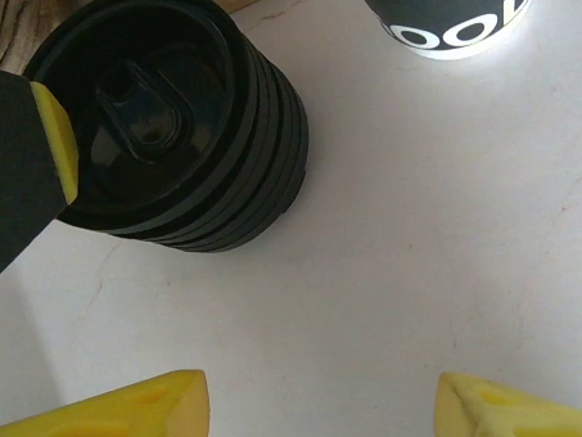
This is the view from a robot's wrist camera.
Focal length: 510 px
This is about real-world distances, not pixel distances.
Query: Please give distance of the spot at (366, 7) from the spot at (571, 283). Tell me briefly.
Result: Somewhere around 14.7 cm.
Query: Estimate the camera's range to the spot at (402, 135). Tell me briefly.
Result: 20.7 cm.
Query: Who's closer to the camera, the spot at (546, 372) or the spot at (282, 292)? Answer in a sentence.
Result: The spot at (546, 372) is closer.
Query: Which of the two, the spot at (108, 3) or the spot at (366, 7), is further from the camera? Answer in a sentence.
Result: The spot at (366, 7) is more distant.
Query: Give the depth of the spot at (171, 273) relative to the camera. Tell me briefly.
Result: About 24.4 cm.
Query: Please tell me the depth of the spot at (571, 283) as seen from the camera. Tell me briefly.
Result: Approximately 16.9 cm.
Query: Determine the distance from the spot at (546, 372) to the spot at (171, 273). Tell me briefly.
Result: roughly 16.5 cm
